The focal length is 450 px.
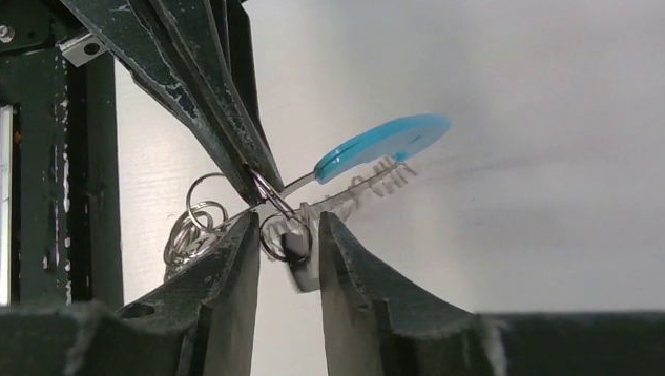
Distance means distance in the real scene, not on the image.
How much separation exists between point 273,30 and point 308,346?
0.237 meters

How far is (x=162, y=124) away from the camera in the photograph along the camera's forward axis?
34.1 cm

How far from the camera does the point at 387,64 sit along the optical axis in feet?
1.123

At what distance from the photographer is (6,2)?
353 millimetres

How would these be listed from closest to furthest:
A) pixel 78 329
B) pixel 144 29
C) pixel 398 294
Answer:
pixel 78 329, pixel 398 294, pixel 144 29

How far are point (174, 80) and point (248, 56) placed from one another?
5.0 centimetres

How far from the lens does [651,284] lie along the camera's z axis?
313mm

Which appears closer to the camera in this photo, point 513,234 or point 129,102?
point 513,234

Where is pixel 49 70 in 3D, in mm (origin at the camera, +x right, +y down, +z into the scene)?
(-234, -97, 350)

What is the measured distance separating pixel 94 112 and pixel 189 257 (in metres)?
0.147

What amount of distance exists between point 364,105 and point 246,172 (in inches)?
8.33

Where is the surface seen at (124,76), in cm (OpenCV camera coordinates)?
(-16.9, -9.0, 34.9)

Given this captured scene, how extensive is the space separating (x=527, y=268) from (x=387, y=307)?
0.271 m

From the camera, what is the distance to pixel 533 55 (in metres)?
0.340

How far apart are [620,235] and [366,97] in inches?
7.70

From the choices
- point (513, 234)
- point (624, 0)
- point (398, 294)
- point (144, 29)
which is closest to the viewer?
point (398, 294)

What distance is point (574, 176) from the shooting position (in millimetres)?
325

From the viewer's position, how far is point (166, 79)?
4.82 inches

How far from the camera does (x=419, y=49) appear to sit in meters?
0.343

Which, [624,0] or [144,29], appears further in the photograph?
[624,0]

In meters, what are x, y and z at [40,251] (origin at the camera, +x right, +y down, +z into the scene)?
(-0.223, 0.049, 0.326)

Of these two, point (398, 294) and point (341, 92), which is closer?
point (398, 294)

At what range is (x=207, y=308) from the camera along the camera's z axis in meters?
0.074
